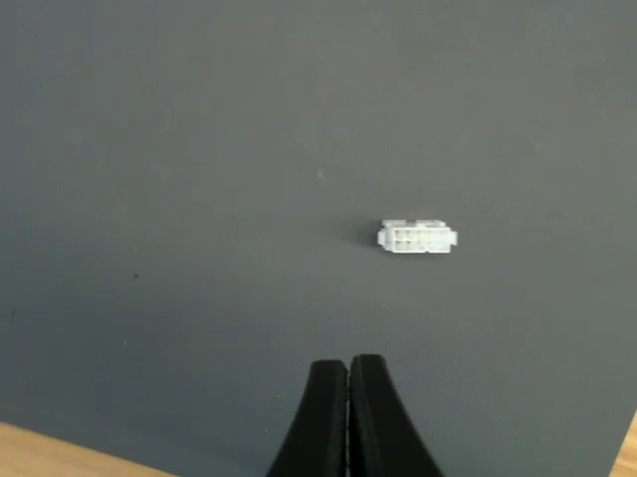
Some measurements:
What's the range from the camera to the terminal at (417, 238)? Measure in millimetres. ~237 mm
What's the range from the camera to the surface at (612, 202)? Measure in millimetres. ~260 mm
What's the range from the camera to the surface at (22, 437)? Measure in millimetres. ~265 mm
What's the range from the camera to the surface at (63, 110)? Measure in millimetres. ~249 mm
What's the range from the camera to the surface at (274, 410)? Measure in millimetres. ~268 mm
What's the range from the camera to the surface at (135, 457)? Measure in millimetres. ~269 mm
